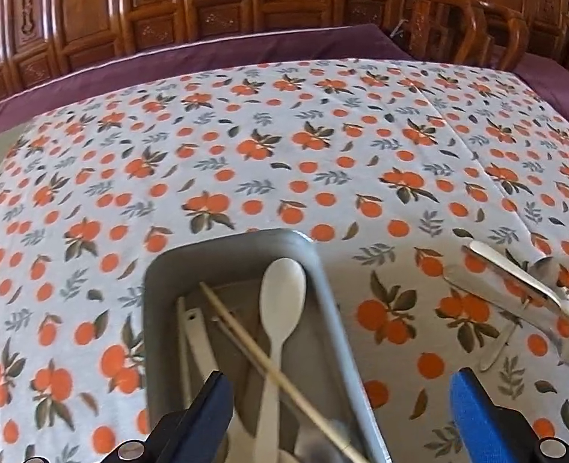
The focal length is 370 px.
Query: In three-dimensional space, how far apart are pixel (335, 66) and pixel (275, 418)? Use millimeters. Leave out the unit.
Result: 576
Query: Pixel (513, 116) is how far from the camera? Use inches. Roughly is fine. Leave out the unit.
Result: 20
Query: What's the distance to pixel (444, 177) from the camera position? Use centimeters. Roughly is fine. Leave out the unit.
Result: 39
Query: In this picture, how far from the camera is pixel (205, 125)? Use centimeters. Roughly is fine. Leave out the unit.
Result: 48
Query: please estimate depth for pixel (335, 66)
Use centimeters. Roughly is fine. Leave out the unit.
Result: 61
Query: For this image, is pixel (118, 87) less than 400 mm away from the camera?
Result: no
